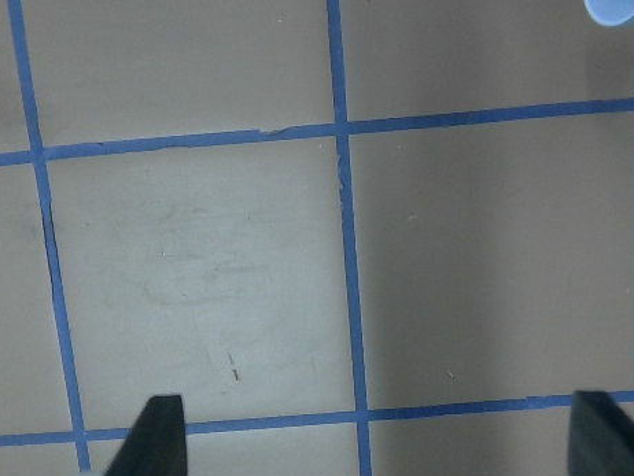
Report the depth value at the surface at (358, 56). [cm]
Answer: Around 49 centimetres.
What's the 3D distance the surface at (254, 159) to the surface at (505, 286), in cm?
Answer: Around 22 centimetres.
From the camera, how far is the surface at (546, 176), in cm?
Answer: Around 50 centimetres.
depth of the surface at (106, 231)
[cm]
Answer: Around 52 centimetres.
Compute the depth of the surface at (505, 286) in camera coordinates. [cm]
Answer: Around 51 centimetres.
